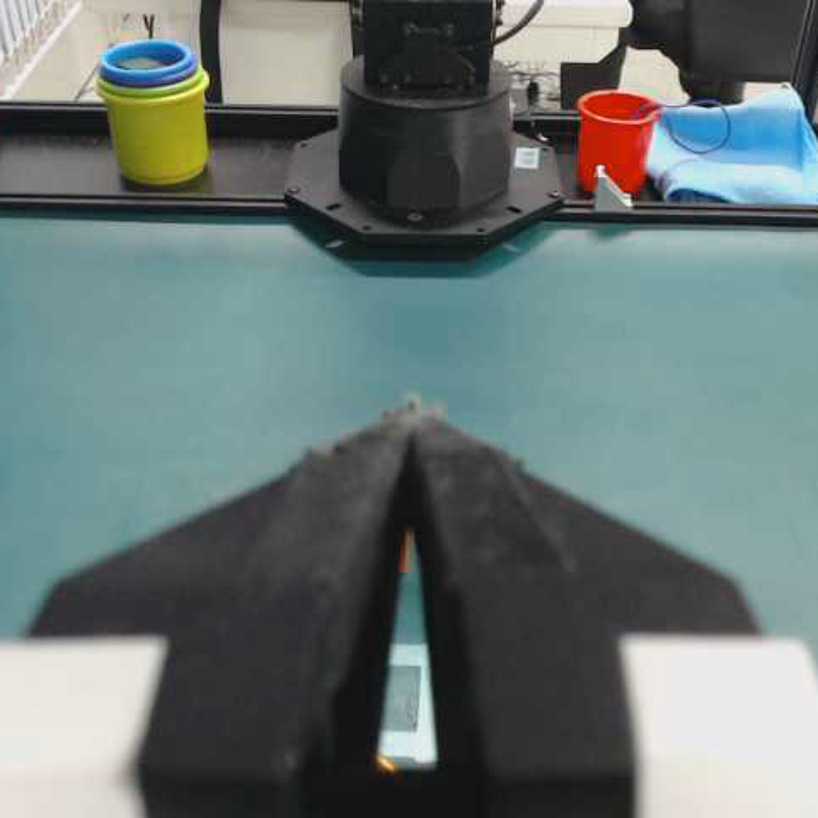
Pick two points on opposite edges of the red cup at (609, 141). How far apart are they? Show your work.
Real size ≈ 5.4 cm
Edge pixels: (578, 138), (649, 145)
Size in pixels = √((649 - 578)² + (145 - 138)²) = 71 px
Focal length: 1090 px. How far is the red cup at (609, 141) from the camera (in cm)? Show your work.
Distance = focal length · real size / size in pixels = 1090 · 5.4 / 71 = 82.9 cm
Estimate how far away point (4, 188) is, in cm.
83.7
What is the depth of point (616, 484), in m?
0.570
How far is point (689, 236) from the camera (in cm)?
82.3
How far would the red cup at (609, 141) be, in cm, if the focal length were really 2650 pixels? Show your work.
Distance = focal length · real size / size in pixels = 2650 · 5.4 / 71 = 201.5 cm
